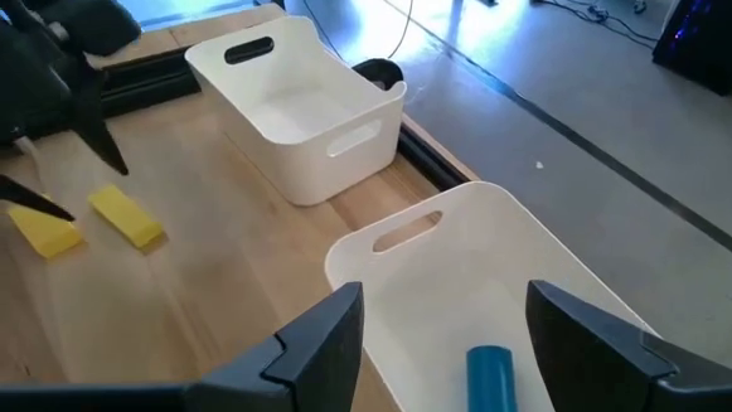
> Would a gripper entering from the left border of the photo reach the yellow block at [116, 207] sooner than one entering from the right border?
yes
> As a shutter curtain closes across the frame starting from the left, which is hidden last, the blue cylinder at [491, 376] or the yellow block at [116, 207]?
the blue cylinder
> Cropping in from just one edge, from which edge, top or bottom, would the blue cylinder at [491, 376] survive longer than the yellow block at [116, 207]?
top
